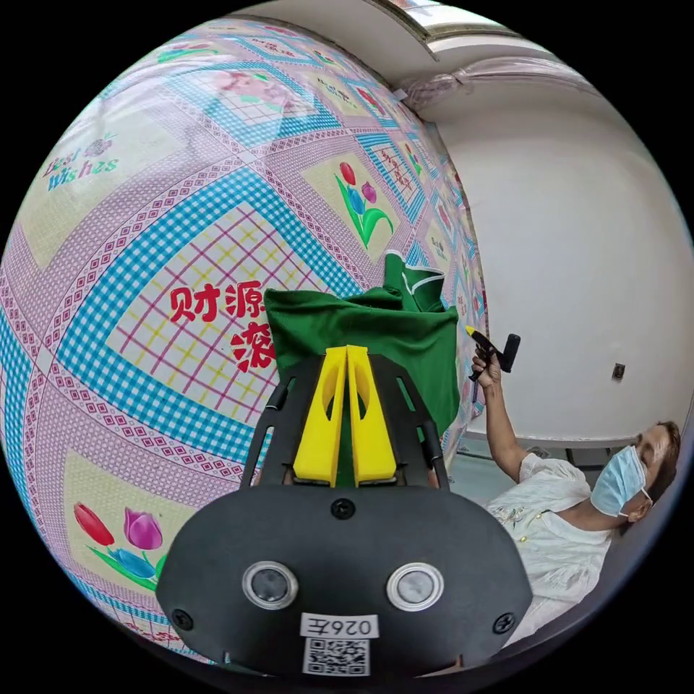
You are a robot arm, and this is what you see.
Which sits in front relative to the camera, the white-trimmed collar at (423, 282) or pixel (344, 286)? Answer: pixel (344, 286)
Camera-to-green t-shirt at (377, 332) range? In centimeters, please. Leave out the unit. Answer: 33.9
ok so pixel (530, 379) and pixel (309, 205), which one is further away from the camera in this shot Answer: pixel (530, 379)
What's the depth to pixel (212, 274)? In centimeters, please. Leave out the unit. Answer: 17.5
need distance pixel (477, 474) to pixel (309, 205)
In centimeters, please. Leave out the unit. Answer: 393.0
